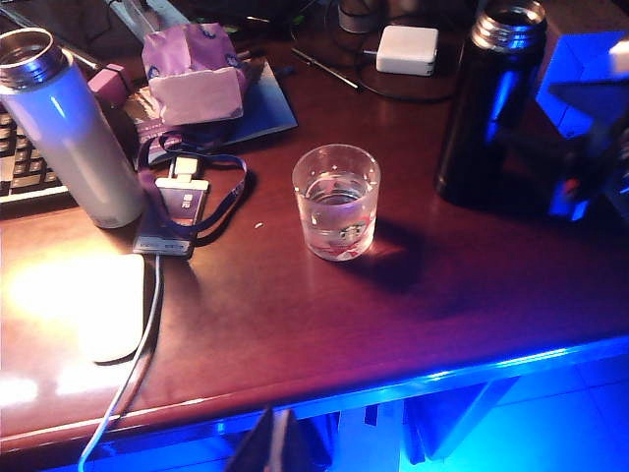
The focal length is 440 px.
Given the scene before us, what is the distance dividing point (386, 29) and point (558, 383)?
3.305 feet

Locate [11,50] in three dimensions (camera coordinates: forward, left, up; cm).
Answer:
(35.0, 24.6, 14.7)

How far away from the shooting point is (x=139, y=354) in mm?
396

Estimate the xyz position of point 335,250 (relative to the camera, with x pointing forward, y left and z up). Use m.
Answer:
(0.434, -0.012, -0.013)

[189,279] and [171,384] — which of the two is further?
[189,279]

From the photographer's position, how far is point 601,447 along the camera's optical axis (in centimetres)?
107.6

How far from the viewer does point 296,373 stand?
0.385m

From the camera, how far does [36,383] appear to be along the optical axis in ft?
1.280

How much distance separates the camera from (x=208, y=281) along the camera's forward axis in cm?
44.2

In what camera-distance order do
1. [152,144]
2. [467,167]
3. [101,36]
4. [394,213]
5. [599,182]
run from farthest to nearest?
[101,36]
[152,144]
[394,213]
[467,167]
[599,182]

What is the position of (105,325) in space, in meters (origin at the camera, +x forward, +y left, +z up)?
(0.414, 0.201, -0.082)

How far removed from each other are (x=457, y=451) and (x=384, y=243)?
84.5cm

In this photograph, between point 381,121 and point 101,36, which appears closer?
point 381,121

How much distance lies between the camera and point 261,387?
1.244ft

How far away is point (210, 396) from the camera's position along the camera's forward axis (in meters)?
0.378

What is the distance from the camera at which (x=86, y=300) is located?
43.4 cm

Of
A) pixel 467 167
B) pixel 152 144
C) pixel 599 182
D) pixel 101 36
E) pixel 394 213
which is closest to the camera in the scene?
pixel 599 182

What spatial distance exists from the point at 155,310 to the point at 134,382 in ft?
0.217

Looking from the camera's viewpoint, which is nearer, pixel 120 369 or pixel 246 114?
pixel 120 369

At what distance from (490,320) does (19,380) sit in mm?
423

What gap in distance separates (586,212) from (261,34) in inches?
20.44

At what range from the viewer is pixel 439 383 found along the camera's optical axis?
1.279 feet

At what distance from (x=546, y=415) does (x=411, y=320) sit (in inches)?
36.95
